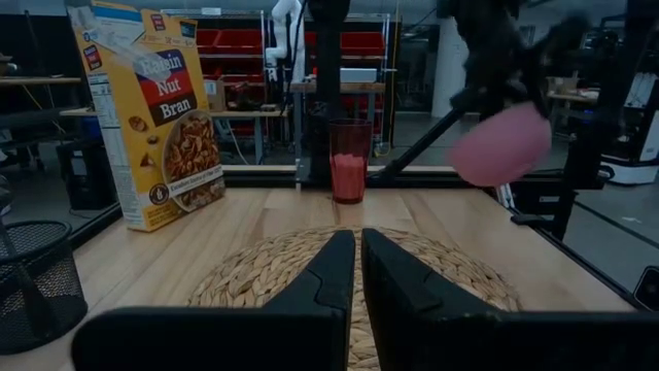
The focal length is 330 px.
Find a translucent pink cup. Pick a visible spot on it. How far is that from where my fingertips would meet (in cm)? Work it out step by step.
Where the fingertips would meet: pixel (362, 246), depth ≈ 11.0 cm
Translucent pink cup: pixel (348, 129), depth ≈ 63.0 cm
Ahead = object depth − fingertip depth = 63.0 − 11.0 = 52.0 cm
Right of the fingertips ≈ 2.2 cm
Down from the fingertips ≈ -13.0 cm
Total distance = √(ahead² + right² + down²) = √(52.0² + 2.2² + (-13.0)²) = 53.6 cm
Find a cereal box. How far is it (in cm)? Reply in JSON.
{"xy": [136, 42], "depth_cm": 49.2}
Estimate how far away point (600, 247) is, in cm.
223.6
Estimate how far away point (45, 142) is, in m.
3.598
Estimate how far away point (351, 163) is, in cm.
64.4
